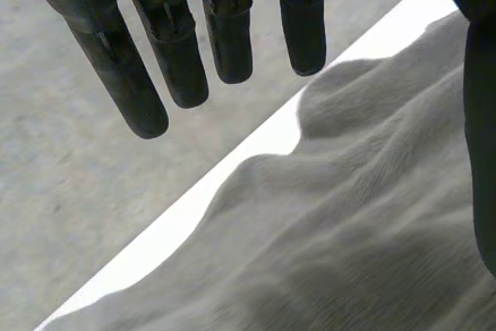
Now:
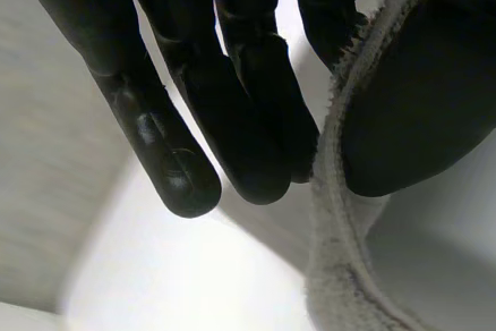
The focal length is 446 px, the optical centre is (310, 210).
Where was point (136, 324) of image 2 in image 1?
out of view
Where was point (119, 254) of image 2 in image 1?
out of view
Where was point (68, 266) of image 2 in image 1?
out of view
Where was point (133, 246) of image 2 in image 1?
out of view
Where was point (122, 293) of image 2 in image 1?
out of view
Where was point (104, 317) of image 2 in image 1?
out of view
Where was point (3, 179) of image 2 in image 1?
out of view
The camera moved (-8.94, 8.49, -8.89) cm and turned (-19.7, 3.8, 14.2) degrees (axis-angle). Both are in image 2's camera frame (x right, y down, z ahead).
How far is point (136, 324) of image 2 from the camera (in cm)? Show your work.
Match in image 1: out of view, so can't triangulate
Depth by eye ≈ 50.6 cm
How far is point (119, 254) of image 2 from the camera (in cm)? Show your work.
Match in image 1: out of view, so can't triangulate
Depth by eye ≈ 60.9 cm
